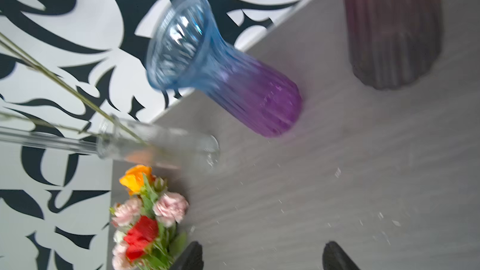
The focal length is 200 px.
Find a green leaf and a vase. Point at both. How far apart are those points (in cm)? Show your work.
Green leaf: at (178, 244), depth ≈ 45.2 cm
Vase: at (251, 81), depth ≈ 25.2 cm
Gap in the image plane ≈ 34.4 cm
Depth gap = 45.2 − 25.2 = 20.0 cm
Distance = √(gap in the image plane² + depth gap²) = √(34.4² + 20.0²) = 39.8 cm
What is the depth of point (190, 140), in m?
0.401
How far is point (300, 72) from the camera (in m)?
0.368
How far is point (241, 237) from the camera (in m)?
0.368
